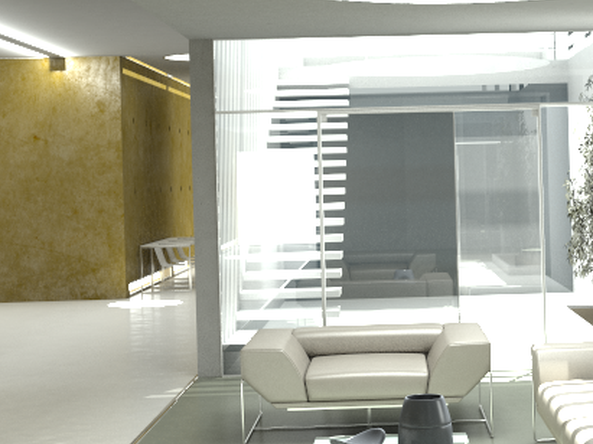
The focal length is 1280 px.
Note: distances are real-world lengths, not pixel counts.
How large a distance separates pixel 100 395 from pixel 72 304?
7551 mm

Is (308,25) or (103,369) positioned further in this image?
(103,369)

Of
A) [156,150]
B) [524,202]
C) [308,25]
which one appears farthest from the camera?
[156,150]

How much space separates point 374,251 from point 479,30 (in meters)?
1.95

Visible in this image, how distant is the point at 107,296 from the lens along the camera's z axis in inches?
697

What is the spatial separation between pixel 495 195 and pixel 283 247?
5.74 ft

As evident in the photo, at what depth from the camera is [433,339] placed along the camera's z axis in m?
8.24

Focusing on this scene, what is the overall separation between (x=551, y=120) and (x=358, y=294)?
680cm

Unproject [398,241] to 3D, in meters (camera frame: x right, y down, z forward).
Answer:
(0.82, 0.16, 10.22)

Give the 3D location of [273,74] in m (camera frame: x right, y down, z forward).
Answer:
(-0.18, -1.19, 10.28)

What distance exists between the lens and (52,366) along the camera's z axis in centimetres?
1135

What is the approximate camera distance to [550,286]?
1625 cm

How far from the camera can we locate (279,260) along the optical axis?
10331mm

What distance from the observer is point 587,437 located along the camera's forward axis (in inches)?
214

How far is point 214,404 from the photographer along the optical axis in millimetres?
9113

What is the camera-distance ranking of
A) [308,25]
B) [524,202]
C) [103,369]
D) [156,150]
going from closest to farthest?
[308,25]
[524,202]
[103,369]
[156,150]

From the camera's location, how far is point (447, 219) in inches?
401

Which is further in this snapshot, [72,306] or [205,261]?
[72,306]

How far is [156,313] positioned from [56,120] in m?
3.59

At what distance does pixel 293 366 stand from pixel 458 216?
3.04 m

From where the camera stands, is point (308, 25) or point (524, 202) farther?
point (524, 202)

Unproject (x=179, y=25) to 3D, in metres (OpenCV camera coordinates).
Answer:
(-0.84, -1.43, 9.35)

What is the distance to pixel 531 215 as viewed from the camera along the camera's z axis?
1013 centimetres
